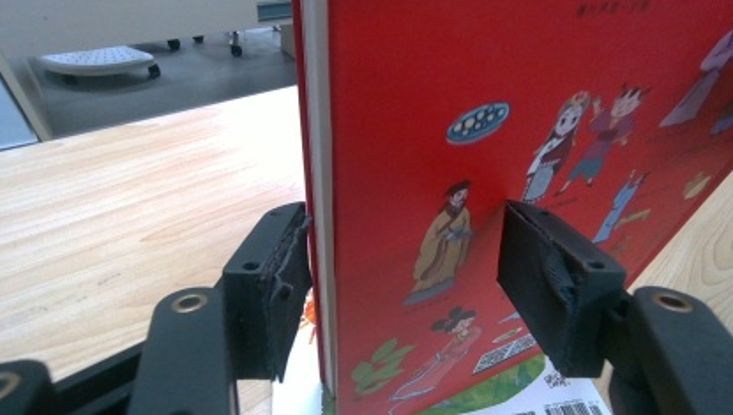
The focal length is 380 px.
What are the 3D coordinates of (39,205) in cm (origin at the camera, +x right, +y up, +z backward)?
(-26.5, 0.1, -30.8)

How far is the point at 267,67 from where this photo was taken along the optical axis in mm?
1898

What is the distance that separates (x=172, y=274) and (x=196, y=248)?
0.03 metres

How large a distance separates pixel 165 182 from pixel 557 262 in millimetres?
346

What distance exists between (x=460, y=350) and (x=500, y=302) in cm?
3.1

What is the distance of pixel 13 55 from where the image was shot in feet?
3.60

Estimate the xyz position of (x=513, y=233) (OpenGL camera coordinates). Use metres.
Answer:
(0.035, -0.006, -0.091)

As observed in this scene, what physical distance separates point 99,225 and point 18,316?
82 mm

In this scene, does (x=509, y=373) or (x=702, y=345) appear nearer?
(x=702, y=345)

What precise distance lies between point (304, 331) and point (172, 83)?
1.79 meters

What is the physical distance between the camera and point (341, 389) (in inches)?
5.26

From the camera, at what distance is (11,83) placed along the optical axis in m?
1.11

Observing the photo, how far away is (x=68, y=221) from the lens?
298 millimetres

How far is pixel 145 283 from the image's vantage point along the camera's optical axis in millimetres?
262

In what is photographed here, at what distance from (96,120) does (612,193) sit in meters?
1.73

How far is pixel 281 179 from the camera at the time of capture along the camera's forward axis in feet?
1.18

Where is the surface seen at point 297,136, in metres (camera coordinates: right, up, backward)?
(-0.074, 0.076, -0.414)

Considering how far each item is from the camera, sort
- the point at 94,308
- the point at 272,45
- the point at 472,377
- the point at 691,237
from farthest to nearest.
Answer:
the point at 272,45 → the point at 691,237 → the point at 94,308 → the point at 472,377

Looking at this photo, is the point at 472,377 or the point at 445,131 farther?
the point at 472,377

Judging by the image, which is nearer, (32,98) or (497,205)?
(497,205)

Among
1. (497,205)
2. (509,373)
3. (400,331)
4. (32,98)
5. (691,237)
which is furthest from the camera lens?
(32,98)

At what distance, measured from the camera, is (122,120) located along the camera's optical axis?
1.44 m

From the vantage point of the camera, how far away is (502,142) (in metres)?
0.08
